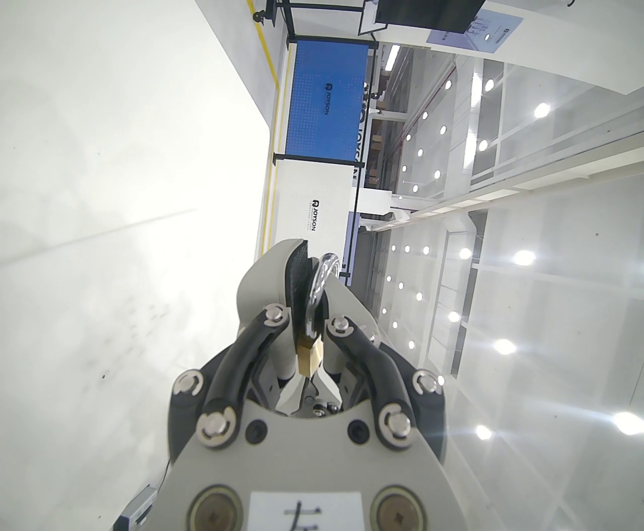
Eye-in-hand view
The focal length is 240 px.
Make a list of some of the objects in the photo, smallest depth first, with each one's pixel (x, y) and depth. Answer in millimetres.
- black monitor: [456, 16]; 1726 mm
- ceiling light: [543, 109]; 2796 mm
- blue banner: [329, 79]; 2809 mm
- ceiling light: [525, 258]; 3282 mm
- ceiling light: [504, 346]; 3476 mm
- ceiling light: [482, 432]; 3669 mm

